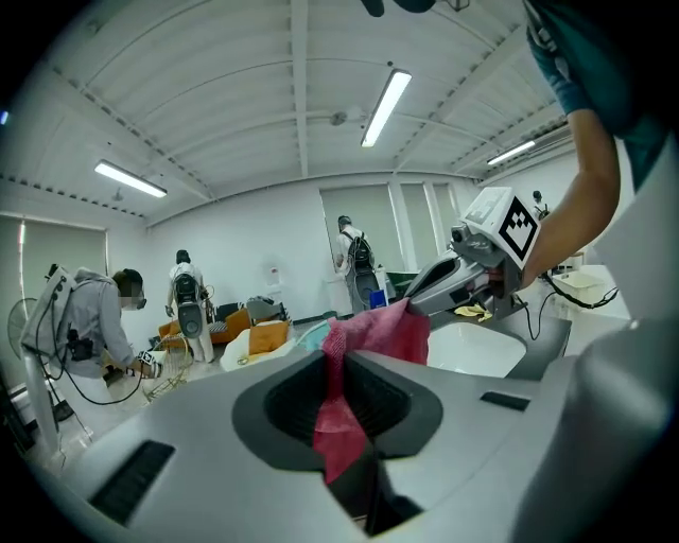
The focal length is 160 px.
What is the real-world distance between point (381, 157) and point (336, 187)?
3.726 feet

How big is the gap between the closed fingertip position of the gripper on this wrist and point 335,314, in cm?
252.1

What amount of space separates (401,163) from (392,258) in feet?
6.770

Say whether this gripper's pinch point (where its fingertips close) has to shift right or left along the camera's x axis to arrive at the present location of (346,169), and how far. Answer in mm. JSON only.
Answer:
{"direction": "right", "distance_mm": 196}

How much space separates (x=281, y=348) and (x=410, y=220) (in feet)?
12.035

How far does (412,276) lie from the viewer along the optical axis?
103.68 inches

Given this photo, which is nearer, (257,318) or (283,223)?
(257,318)

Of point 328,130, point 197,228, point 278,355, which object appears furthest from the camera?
point 197,228

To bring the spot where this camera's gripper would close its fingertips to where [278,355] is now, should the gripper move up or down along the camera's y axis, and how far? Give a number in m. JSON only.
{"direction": "down", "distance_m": 0.833}

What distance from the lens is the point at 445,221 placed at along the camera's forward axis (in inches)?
147.91

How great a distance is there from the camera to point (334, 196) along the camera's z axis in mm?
3263

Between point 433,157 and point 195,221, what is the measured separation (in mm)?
5441

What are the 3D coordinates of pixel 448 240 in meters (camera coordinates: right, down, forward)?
(3.035, -0.815, 3.797)

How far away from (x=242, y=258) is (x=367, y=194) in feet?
9.786

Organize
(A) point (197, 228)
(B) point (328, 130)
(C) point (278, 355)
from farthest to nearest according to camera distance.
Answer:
(A) point (197, 228) > (B) point (328, 130) > (C) point (278, 355)

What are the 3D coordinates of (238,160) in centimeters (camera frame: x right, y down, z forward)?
(-157.0, -176.1, 203.8)

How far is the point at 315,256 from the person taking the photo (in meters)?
3.126

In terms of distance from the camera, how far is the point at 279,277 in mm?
2946

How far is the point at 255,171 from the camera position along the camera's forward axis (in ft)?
8.156

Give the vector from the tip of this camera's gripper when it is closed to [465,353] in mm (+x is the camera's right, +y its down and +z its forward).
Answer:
(367, 190, 251)

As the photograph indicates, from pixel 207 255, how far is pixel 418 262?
15.292 feet

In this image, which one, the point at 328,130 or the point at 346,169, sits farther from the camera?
the point at 346,169

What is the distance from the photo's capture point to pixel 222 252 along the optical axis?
2.798m

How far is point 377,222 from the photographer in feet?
11.319

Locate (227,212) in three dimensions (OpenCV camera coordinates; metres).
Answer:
(-2.203, -1.172, 2.793)

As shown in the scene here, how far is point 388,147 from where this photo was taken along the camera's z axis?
8.373 ft

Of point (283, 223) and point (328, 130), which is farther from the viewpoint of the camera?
point (283, 223)
